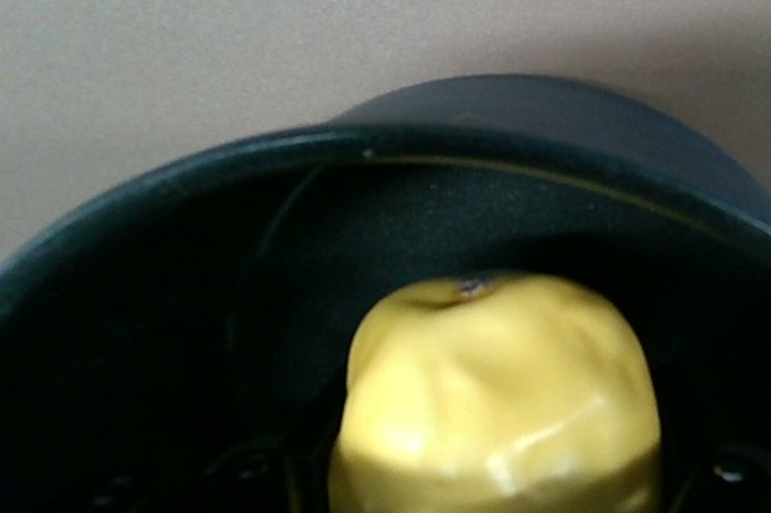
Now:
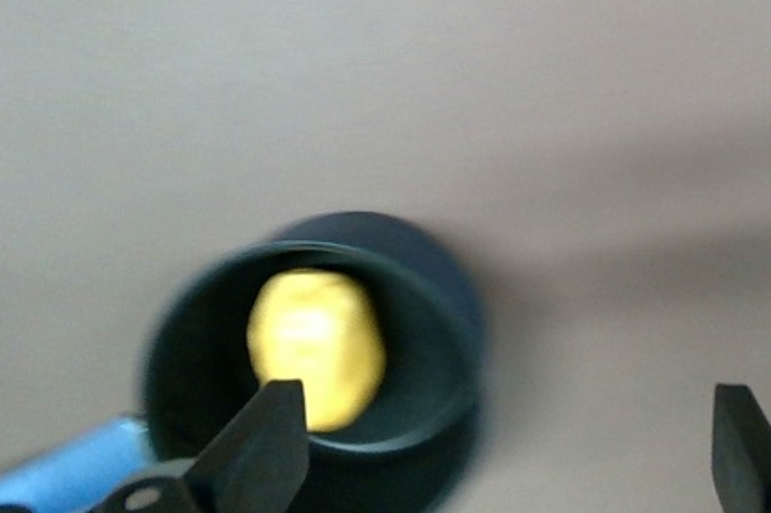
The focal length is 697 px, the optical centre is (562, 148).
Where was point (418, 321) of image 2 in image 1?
[679, 341]
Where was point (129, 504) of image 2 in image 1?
on the gripper
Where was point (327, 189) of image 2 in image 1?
[464, 1]
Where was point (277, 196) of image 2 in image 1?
[340, 15]
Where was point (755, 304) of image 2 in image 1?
out of view
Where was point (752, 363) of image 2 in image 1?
out of view
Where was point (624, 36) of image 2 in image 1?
out of view
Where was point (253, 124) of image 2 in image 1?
out of view
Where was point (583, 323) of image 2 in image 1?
out of view
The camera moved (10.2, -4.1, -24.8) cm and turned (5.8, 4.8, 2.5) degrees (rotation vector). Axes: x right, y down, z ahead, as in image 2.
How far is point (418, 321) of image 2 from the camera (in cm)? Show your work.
Same point in image 1: (679, 341)
Lens distortion: small
Without the rotation = (679, 341) rotated by (-5.8, -4.8, -2.5) degrees = (633, 413)
Disparity in x = 633 − 418 = 215 px
Pixels from centre = 633 − 562 = 71 px
Depth = (focal length × move right − pixels from centre × move ahead) ÷ disparity = (697 × 10.2 − 71 × (-24.8)) ÷ 215 = (7109.4 − (-1760.8)) ÷ 215 = 8870.2 ÷ 215 = 41.3 cm
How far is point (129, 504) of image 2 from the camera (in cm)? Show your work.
Same point in image 1: it moves with the camera, so can't triangulate
Depth by eye ≈ 10.3 cm
